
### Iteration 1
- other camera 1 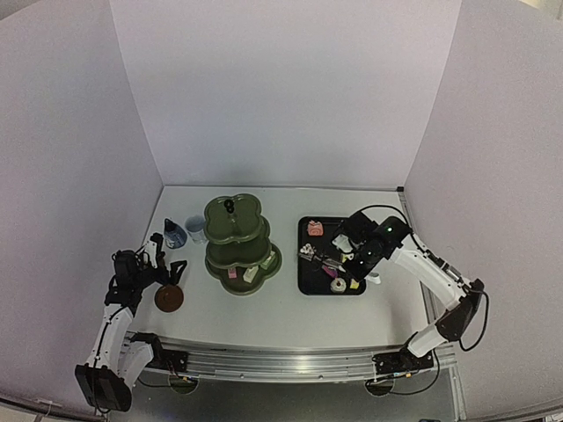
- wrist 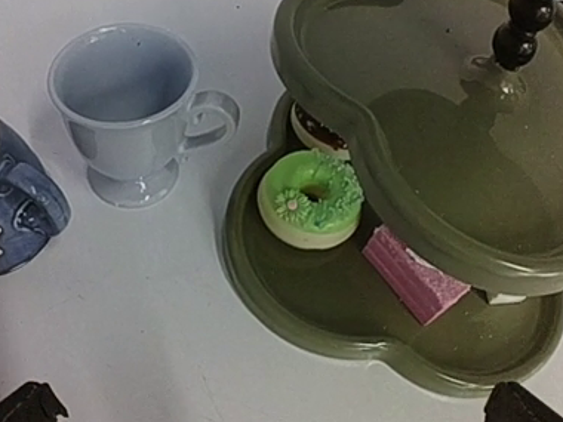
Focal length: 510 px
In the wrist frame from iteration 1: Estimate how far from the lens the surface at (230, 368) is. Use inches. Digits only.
11.1
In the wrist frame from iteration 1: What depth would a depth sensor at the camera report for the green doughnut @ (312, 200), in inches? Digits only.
12.9

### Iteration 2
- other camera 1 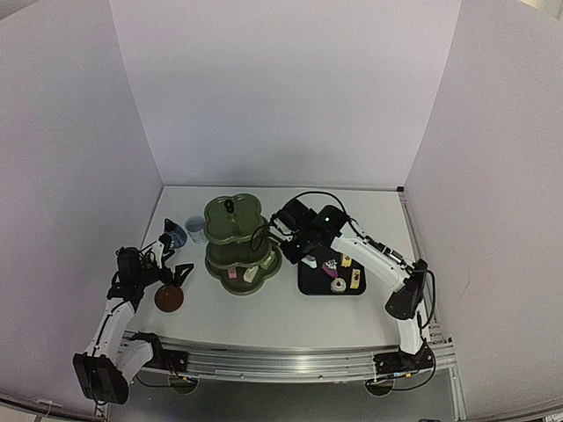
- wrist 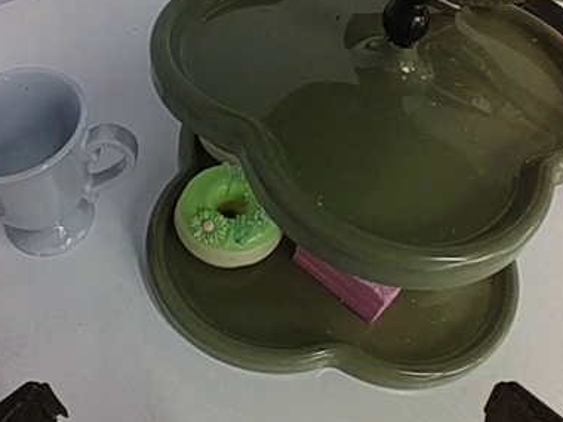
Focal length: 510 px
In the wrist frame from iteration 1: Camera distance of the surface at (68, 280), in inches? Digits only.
11.6

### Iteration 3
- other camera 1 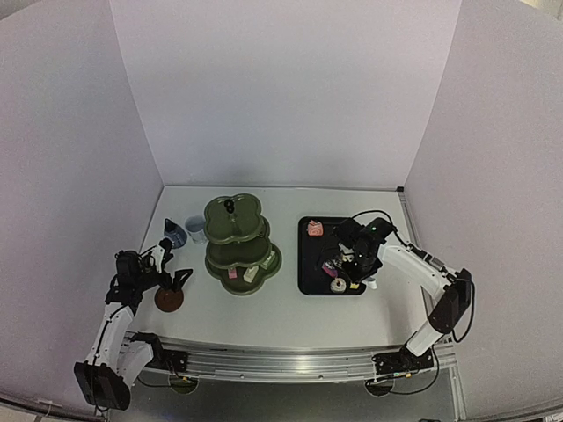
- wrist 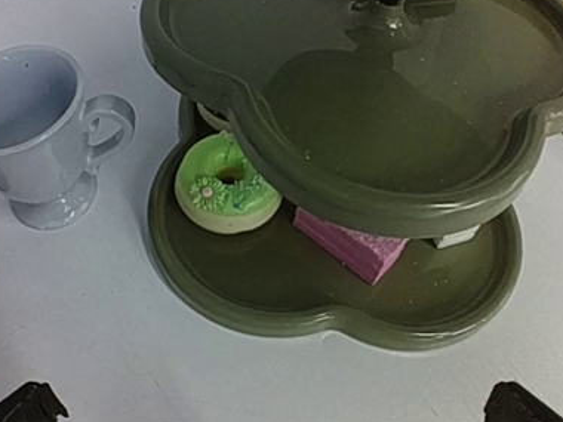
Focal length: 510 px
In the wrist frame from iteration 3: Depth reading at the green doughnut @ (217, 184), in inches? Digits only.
11.8
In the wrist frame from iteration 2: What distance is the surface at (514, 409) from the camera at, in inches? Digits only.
3.4
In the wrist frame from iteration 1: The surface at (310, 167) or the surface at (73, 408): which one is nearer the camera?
surface at (73, 408)
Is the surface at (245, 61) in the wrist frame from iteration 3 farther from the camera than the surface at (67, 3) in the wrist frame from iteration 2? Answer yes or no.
no
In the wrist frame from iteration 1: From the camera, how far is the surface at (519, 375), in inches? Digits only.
11.4
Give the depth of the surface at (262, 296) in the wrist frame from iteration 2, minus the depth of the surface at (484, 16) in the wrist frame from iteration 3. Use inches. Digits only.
2.1
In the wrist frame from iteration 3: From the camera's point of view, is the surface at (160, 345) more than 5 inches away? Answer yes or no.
yes
